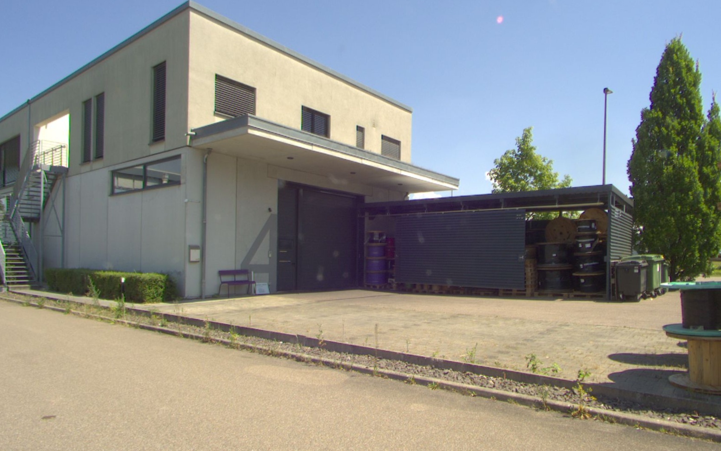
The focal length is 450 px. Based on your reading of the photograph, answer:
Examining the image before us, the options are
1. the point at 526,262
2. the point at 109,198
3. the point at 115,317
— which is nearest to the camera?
the point at 115,317

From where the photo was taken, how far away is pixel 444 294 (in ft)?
58.3

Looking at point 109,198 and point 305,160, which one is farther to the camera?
point 109,198

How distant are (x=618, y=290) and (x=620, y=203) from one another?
414 centimetres

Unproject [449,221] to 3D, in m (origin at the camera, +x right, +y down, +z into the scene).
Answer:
(3.52, -0.13, 17.71)

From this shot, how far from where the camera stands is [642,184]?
1801 cm

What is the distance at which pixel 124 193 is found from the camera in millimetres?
17902

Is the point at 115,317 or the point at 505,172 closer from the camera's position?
the point at 115,317

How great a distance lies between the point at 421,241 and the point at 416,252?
0.53 metres

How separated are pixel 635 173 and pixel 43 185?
27.8 m

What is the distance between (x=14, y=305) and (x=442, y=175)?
16.8 metres

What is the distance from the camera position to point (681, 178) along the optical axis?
1617 centimetres

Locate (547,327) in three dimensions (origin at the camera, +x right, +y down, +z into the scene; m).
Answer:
(3.82, 2.00, 8.98)

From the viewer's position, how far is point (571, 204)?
57.2 ft

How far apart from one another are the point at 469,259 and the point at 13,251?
2287cm

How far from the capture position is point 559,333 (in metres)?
8.35

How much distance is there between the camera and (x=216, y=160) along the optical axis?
1564cm

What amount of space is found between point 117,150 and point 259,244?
696 centimetres

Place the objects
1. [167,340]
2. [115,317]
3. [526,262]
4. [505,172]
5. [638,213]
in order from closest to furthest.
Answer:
[167,340]
[115,317]
[526,262]
[638,213]
[505,172]

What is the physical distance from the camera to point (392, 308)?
12257 millimetres

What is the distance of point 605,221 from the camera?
15.4 metres

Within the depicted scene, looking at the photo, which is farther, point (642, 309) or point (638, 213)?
point (638, 213)

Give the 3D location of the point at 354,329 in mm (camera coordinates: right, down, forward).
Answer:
(-114, 1985, 8910)
